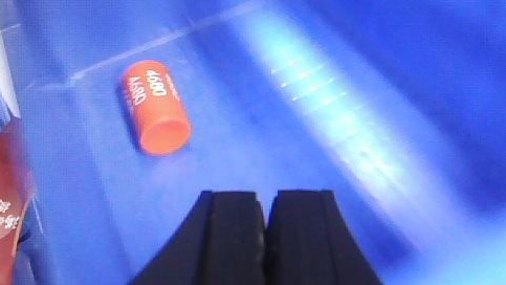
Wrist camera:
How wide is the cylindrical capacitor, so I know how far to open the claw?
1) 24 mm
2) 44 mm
2)
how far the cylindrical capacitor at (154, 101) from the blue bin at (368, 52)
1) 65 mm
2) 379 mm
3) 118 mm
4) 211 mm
4)
